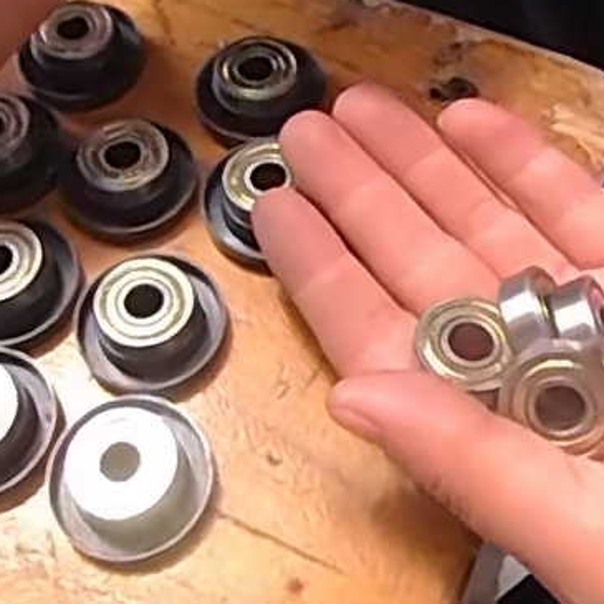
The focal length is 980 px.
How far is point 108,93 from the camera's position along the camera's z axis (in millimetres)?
254

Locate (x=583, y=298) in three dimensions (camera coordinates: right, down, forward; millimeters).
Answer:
(53, -1, 185)

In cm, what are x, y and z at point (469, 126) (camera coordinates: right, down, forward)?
(3.6, -3.8, 21.0)

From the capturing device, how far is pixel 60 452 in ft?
0.679

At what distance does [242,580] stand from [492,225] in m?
0.089

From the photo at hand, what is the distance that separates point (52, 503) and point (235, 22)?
138 millimetres

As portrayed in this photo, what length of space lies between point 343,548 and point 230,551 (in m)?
0.022

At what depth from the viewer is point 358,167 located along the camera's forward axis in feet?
0.693

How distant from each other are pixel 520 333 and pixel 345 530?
0.177ft

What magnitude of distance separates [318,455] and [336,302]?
0.111 ft

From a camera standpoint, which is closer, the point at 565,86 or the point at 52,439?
the point at 52,439

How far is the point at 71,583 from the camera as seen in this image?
198 mm

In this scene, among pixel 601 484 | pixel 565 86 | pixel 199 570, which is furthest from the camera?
pixel 565 86

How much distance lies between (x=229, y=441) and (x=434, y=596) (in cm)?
5.2

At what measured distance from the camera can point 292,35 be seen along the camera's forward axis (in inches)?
10.40

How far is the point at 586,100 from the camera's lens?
252mm

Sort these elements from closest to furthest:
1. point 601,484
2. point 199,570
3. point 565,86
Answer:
point 601,484, point 199,570, point 565,86

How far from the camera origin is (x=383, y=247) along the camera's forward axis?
0.206 m

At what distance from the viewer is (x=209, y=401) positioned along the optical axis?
0.216 m

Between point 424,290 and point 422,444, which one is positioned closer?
point 422,444

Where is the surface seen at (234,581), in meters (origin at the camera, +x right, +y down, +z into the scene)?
(-0.013, 0.054, 0.199)

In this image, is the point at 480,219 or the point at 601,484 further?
the point at 480,219

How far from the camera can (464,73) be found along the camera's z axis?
257 mm
